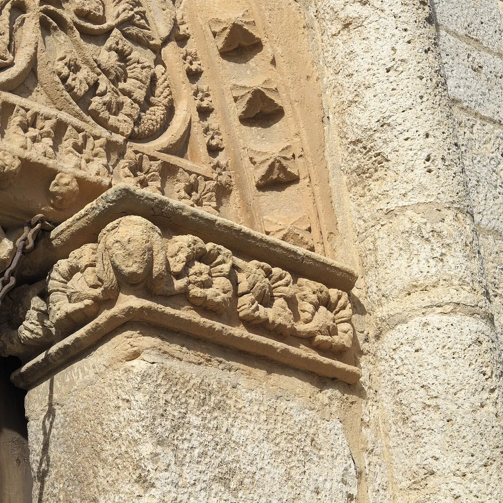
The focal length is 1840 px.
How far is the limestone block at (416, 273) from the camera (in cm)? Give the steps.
Endpoints: (412, 203), (431, 314)
Real size ≈ 24.8 cm
Size in the image = sqrt((431 - 412)^2 + (314 - 203)^2) = 113 px
Depth = focal length * real size / size in the image = 1840 * 24.8 / 113 = 403.8 cm
